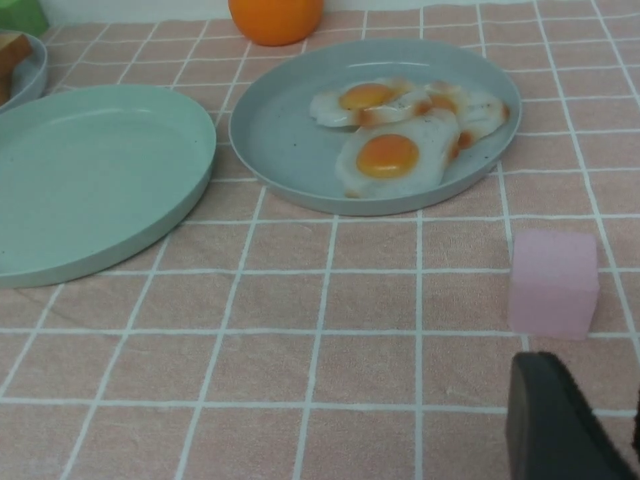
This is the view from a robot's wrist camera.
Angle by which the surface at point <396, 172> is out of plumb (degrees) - 75 deg
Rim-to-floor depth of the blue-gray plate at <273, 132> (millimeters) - 18 millimeters
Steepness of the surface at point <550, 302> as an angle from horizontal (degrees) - 88 deg
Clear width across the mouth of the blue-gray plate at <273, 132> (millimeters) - 172 millimeters
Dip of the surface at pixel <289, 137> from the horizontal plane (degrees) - 3 deg
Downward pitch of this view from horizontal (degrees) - 43 deg
